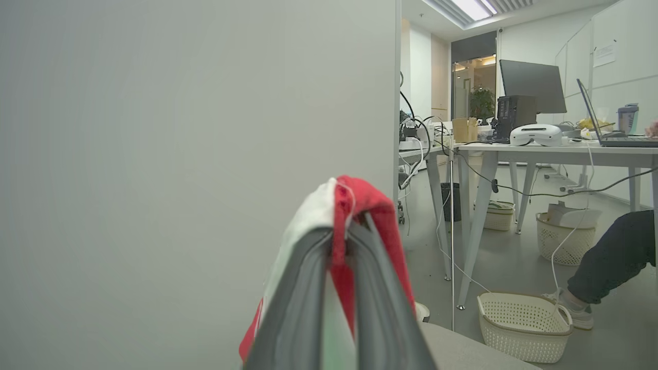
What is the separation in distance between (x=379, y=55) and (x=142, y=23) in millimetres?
499

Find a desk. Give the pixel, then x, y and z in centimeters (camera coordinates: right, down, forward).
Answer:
(555, 149), at (95.6, -11.1, 102.5)

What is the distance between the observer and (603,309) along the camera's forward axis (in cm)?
138.7

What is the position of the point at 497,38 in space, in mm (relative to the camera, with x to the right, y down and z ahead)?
(3058, -2481, 4412)

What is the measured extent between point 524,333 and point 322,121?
1.359 meters

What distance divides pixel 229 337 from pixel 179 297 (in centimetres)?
13.8

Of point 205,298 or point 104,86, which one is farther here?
point 205,298

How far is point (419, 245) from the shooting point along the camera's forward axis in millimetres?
2245

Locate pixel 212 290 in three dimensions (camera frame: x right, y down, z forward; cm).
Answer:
(-20.6, 20.3, 44.2)

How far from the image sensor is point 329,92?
0.548 metres

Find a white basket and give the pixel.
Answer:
(524,329)

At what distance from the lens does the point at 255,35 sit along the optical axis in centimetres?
43.0

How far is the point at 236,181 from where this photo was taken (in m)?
0.445

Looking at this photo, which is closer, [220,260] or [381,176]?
[220,260]

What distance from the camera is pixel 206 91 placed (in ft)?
1.293

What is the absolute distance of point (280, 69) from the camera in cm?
46.8

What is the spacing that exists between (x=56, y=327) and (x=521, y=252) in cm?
251.1

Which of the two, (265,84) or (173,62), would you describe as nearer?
(173,62)

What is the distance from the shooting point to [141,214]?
36.3 centimetres
